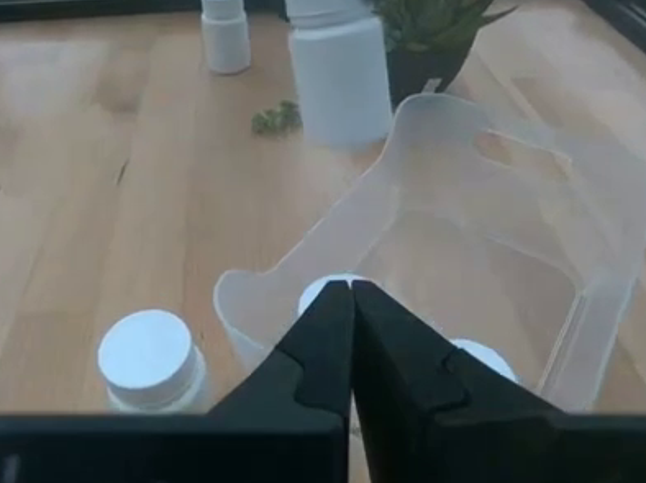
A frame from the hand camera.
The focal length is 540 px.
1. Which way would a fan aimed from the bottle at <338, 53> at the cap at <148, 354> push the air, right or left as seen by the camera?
left
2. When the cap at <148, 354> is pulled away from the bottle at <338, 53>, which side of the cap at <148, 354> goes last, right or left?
right
